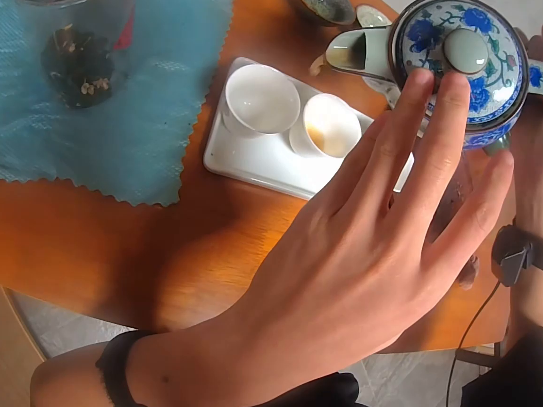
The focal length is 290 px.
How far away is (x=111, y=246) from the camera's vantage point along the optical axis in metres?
0.21

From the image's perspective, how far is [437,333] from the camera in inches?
14.63

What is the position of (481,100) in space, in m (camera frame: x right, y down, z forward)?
(0.108, -0.056, 0.115)

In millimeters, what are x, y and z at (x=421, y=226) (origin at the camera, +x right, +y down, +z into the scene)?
(62, 9, 108)

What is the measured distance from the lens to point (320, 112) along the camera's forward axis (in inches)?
9.41

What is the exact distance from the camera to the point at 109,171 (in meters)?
0.22

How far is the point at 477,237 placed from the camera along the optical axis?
10.6 centimetres

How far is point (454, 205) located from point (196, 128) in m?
0.39

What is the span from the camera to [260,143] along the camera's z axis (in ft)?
0.90

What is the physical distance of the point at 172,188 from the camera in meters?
0.24

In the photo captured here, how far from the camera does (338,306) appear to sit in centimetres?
11.7

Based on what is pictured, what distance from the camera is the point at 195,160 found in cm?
24.9

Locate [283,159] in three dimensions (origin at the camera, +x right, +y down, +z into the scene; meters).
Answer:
(0.012, -0.044, 0.283)
